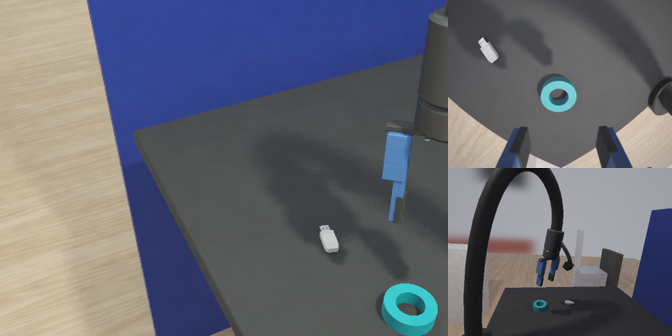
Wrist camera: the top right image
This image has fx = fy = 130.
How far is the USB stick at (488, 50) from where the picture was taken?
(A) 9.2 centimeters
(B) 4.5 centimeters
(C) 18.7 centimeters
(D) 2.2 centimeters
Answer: C
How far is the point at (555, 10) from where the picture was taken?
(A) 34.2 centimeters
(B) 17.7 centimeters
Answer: B
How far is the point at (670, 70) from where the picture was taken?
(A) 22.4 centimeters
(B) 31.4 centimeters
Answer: A
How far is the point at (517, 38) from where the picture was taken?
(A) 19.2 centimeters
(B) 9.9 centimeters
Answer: A
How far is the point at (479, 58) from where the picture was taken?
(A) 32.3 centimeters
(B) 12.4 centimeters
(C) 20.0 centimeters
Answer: C
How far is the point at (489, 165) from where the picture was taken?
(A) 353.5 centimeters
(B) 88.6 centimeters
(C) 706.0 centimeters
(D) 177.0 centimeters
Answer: D
